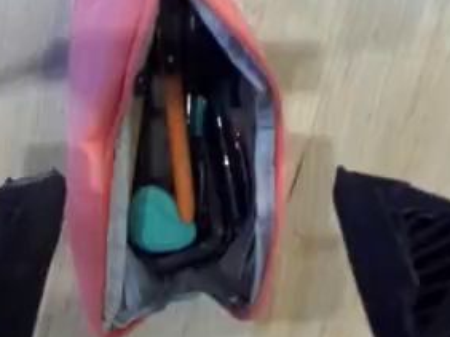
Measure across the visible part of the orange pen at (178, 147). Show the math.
Actual span ≈ 8.2 cm
Edge pixels: (171, 74), (185, 221)
Apparent span = √((185 − 171)² + (221 − 74)²) = 148 px
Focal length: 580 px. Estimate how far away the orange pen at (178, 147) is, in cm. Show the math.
Depth = focal length × actual span ÷ apparent span = 580 × 8.2 ÷ 148 = 32.1 cm
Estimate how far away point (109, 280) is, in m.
0.29
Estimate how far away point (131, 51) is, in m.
0.26
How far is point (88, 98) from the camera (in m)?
0.28
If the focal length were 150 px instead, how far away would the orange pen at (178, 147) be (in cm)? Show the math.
Depth = focal length × actual span ÷ apparent span = 150 × 8.2 ÷ 148 = 8.3 cm
